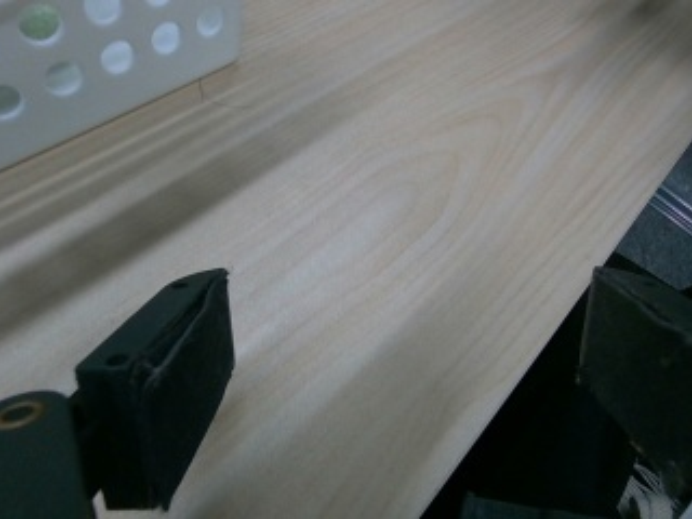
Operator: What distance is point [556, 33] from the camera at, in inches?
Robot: roughly 8.6 inches
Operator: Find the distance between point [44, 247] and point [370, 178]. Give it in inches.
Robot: roughly 3.7 inches
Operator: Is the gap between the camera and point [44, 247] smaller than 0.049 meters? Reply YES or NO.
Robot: NO
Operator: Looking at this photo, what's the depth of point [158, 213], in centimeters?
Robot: roughly 13.4 centimeters
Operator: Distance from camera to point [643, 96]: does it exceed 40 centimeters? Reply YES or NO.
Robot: NO
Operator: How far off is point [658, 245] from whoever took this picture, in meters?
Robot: roughly 1.084 meters
